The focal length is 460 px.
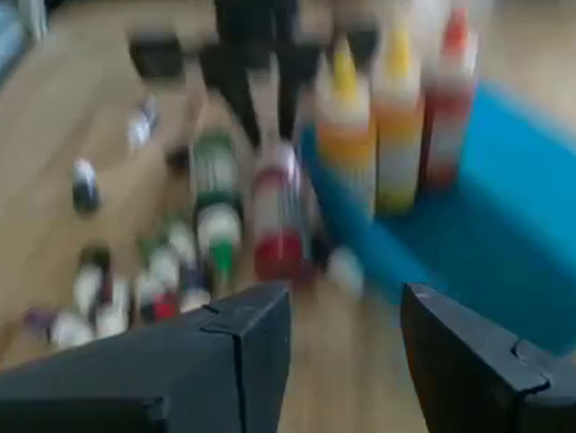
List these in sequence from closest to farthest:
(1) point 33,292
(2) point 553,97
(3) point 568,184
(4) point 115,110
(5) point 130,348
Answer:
(5) point 130,348 < (3) point 568,184 < (1) point 33,292 < (2) point 553,97 < (4) point 115,110

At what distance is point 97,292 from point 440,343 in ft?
0.809

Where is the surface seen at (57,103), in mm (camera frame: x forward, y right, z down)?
(452, -221, -109)

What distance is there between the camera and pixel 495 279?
0.859 feet

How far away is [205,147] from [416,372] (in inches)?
10.63

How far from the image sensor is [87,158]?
1.275 ft

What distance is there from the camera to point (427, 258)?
0.916 ft

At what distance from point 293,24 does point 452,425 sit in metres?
0.312

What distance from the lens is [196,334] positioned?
6.9 centimetres

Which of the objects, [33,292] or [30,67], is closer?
[33,292]

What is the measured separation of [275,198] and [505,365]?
228mm

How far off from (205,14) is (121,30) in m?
0.098

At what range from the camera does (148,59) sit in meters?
0.345

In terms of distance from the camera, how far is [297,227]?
10.91 inches

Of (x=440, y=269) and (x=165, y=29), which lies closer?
(x=440, y=269)

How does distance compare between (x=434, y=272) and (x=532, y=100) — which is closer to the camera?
(x=434, y=272)

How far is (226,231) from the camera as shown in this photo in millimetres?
284

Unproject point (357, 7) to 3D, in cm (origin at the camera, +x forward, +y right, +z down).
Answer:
(51.2, 7.8, -23.3)

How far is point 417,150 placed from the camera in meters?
0.280

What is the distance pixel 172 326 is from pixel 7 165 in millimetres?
392

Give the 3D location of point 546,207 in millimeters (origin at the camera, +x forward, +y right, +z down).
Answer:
(261, 151, -5)

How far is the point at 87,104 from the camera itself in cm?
44.4

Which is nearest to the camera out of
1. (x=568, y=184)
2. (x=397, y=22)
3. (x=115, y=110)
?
(x=568, y=184)
